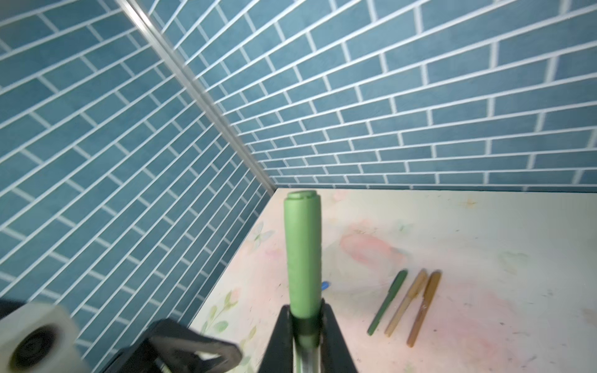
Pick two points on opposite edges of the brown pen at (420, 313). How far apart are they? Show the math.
Real span: about 14.1 cm
Opposite edges: (409, 346), (437, 270)
Span in pixels = sqrt((437 - 409)^2 + (346 - 270)^2) = 81 px
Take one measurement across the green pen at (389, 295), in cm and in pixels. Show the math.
Real span: about 14.1 cm
Opposite edges: (369, 334), (404, 269)
Span in pixels = sqrt((404 - 369)^2 + (334 - 269)^2) = 74 px
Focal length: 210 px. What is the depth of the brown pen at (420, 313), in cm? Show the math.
Depth = focal length * real span / span in pixels = 210 * 14.1 / 81 = 36.6 cm
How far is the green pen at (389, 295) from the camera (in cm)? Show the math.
Depth = focal length * real span / span in pixels = 210 * 14.1 / 74 = 40.0 cm
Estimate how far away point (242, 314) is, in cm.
57.6
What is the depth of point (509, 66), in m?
0.318
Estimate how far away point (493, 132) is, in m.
0.391
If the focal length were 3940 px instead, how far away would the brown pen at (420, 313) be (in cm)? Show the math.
Depth = focal length * real span / span in pixels = 3940 * 14.1 / 81 = 685.9 cm
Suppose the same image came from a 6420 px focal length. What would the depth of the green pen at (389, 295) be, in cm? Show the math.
Depth = focal length * real span / span in pixels = 6420 * 14.1 / 74 = 1223.3 cm
